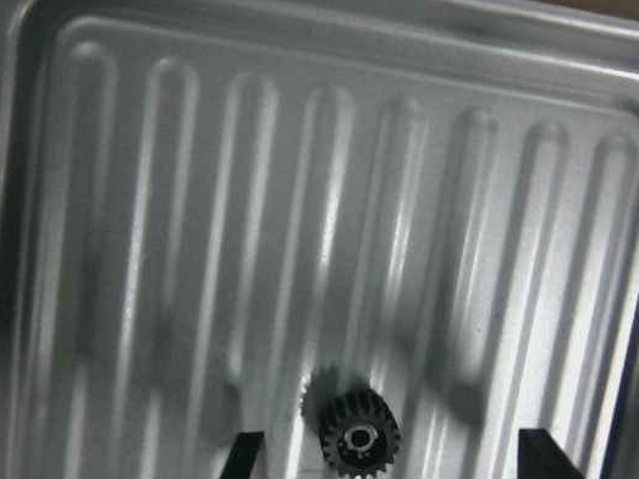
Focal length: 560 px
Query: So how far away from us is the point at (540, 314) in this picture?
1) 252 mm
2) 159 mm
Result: 2) 159 mm
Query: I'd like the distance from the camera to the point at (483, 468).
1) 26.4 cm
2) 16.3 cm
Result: 2) 16.3 cm
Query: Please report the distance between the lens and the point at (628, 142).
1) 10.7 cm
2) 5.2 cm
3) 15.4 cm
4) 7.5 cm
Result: 3) 15.4 cm
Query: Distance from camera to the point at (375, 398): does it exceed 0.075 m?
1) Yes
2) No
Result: 1) Yes
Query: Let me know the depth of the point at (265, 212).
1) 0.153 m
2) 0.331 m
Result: 1) 0.153 m
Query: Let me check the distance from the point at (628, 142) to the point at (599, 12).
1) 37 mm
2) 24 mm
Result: 1) 37 mm
